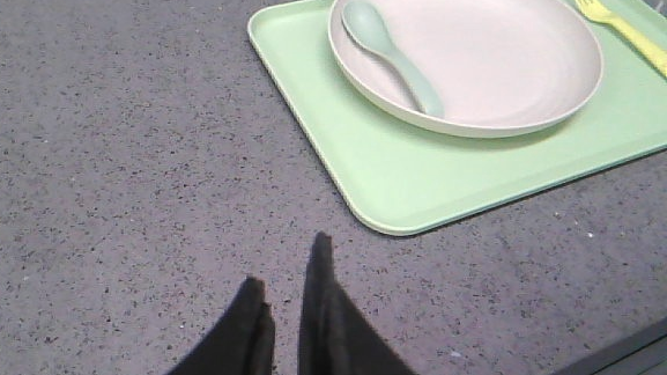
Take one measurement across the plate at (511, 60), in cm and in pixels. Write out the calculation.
Real size: about 22.1 cm
Opposite edges: (328, 30), (603, 70)
Size in the image = sqrt((603 - 328)^2 + (70 - 30)^2) = 278 px
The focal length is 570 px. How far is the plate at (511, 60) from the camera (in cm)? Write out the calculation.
Depth = focal length * real size / size in the image = 570 * 22.1 / 278 = 45.3 cm
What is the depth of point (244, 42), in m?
0.504
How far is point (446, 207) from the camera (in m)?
0.392
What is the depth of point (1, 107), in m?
0.440
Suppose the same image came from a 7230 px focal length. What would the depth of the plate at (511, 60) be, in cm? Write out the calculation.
Depth = focal length * real size / size in the image = 7230 * 22.1 / 278 = 574.8 cm
